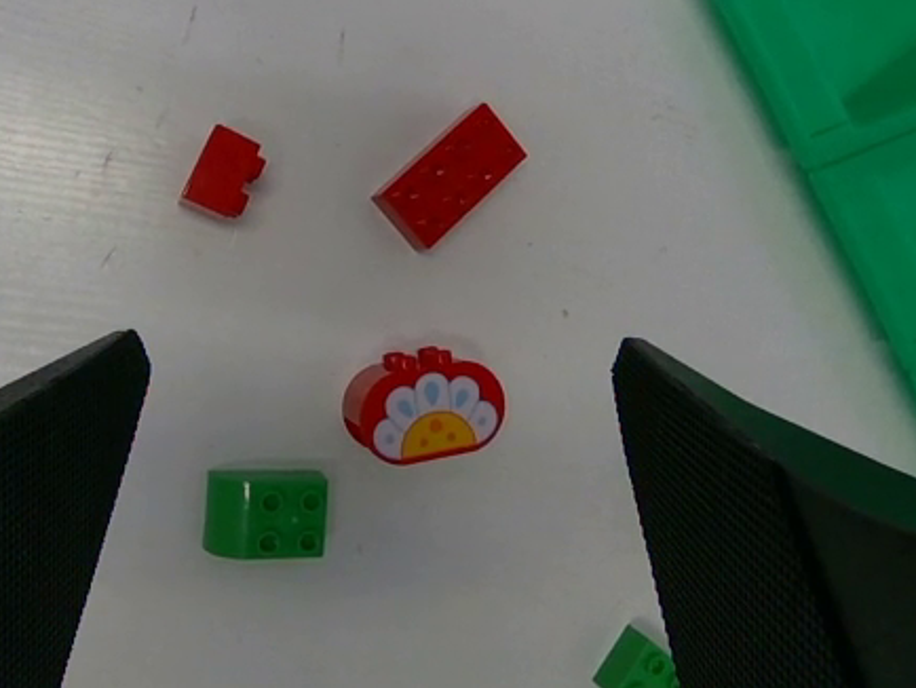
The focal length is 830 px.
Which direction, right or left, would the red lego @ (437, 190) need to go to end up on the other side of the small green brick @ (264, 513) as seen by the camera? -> left
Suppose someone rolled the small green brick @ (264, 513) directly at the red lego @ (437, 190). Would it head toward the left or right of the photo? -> right
